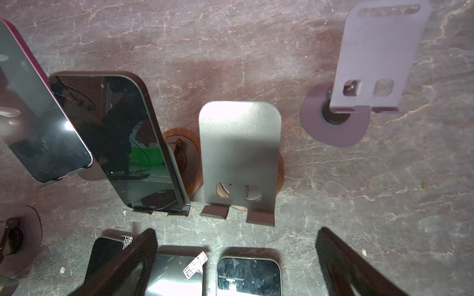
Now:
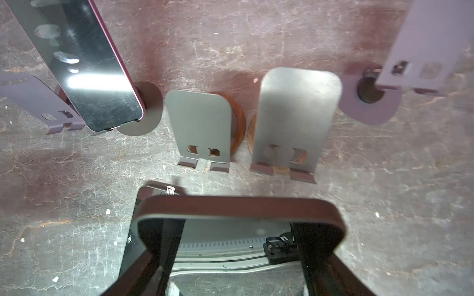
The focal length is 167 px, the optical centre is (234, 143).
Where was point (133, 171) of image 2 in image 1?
[92, 220]
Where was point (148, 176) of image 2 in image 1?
[107, 224]
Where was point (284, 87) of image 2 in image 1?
[221, 122]
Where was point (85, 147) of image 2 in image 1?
[45, 197]
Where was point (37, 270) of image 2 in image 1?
out of view
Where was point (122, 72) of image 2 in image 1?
[66, 119]
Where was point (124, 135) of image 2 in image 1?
[85, 181]
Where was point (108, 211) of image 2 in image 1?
[62, 269]
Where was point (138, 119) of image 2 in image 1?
[88, 165]
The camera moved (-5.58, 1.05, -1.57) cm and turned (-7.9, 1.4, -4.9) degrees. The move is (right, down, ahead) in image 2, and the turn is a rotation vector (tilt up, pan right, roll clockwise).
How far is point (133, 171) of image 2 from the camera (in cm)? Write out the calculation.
Same point in image 1: (92, 220)
Lens distortion: small
With the camera's turn undone = (92, 220) rotated by (7.9, -1.4, 4.9) degrees = (87, 183)
Parallax in x = 87 - 133 = -46 px
Pixels from centre = 87 - 234 = -147 px
Depth = (focal length × move right - pixels from centre × move ahead) / parallax = (167 × (-5.58) - (-147) × (-1.57)) / (-46) = (-931.86 - 230.79) / (-46) = -1162.65 / (-46) = 25.3 cm
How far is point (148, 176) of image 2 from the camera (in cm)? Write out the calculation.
Same point in image 1: (107, 224)
Lens distortion: small
With the camera's turn undone = (107, 224) rotated by (7.9, -1.4, 4.9) degrees = (102, 188)
Parallax in x = 102 - 148 = -46 px
Pixels from centre = 102 - 234 = -132 px
Depth = (focal length × move right - pixels from centre × move ahead) / parallax = (167 × (-5.58) - (-132) × (-1.57)) / (-46) = (-931.86 - 207.24) / (-46) = -1139.1 / (-46) = 24.8 cm
